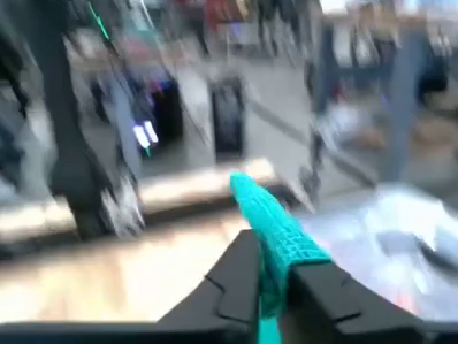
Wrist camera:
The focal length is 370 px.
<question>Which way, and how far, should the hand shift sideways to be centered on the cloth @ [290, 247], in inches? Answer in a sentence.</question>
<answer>For the fingers to line up with the cloth @ [290, 247], the hand should shift 0.2 inches right.</answer>
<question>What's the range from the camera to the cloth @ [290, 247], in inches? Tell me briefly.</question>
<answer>The cloth @ [290, 247] is at a depth of 3.5 inches.</answer>
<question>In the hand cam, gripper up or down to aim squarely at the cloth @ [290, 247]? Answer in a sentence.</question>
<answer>In my own camera frame, to point at the cloth @ [290, 247] I have to go up.</answer>
